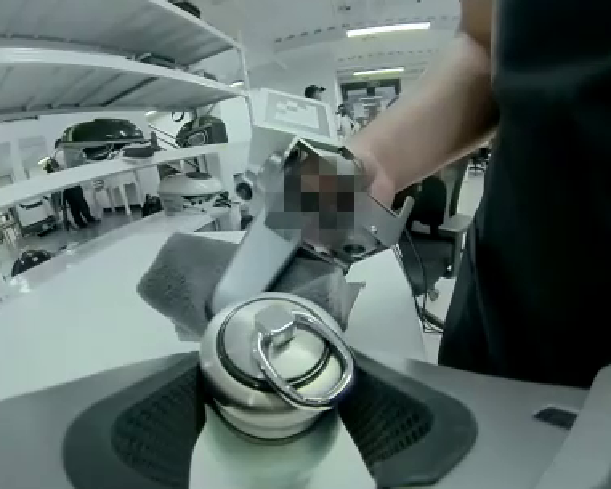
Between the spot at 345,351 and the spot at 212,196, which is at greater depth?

The spot at 212,196 is farther.

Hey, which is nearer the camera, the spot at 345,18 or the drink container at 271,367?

The nearer one is the drink container at 271,367.

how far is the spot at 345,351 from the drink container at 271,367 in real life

About 0.02 meters apart.

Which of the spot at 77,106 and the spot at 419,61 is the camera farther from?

the spot at 419,61

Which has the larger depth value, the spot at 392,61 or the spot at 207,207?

Probably the spot at 392,61.

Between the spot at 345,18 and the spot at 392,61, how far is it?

Best guess: 2.25 meters.

